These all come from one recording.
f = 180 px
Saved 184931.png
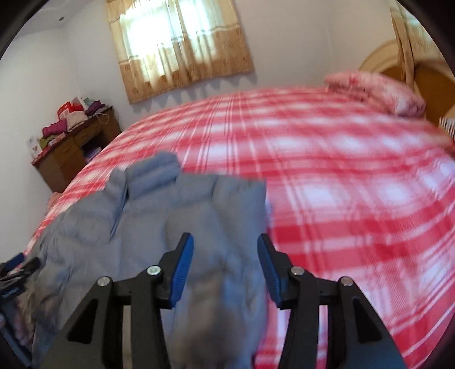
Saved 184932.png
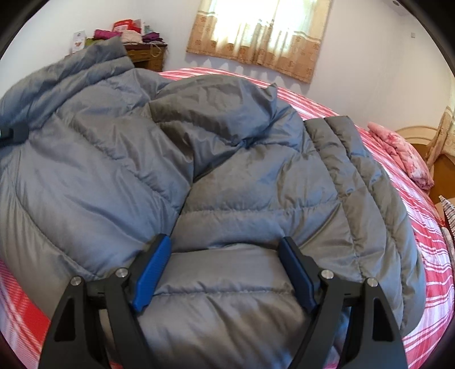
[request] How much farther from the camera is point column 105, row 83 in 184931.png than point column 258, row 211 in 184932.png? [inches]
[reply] 58.6 in
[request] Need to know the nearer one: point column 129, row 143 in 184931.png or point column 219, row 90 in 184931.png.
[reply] point column 129, row 143 in 184931.png
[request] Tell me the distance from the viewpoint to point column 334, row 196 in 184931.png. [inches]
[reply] about 9.2 in
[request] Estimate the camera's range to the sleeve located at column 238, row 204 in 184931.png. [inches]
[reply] about 8.8 in
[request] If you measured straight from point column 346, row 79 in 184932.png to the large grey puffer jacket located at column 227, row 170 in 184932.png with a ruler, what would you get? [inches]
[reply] about 93.9 in
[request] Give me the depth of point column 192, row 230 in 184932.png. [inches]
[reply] about 4.0 in
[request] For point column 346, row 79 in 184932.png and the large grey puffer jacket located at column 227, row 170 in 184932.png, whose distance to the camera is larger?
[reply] point column 346, row 79 in 184932.png
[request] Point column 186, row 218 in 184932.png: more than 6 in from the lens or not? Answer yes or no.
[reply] no
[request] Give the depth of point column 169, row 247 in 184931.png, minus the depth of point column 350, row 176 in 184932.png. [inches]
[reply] 2.6 in
